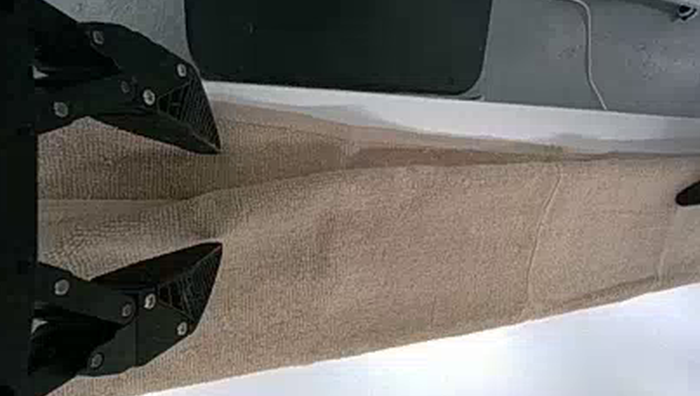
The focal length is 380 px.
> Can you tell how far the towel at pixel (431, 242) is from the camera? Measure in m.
0.282 m
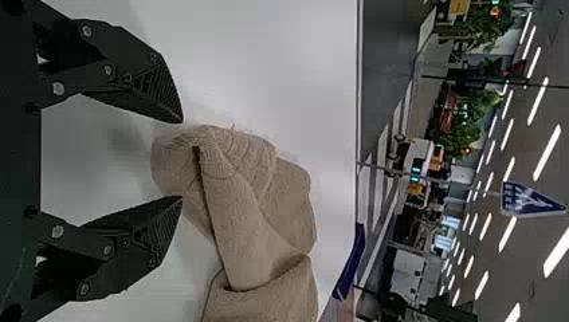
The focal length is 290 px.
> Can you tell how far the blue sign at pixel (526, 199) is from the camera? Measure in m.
2.746 m
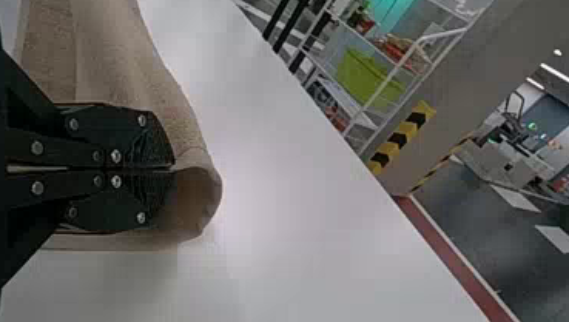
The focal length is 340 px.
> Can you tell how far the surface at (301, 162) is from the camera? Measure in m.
0.517 m
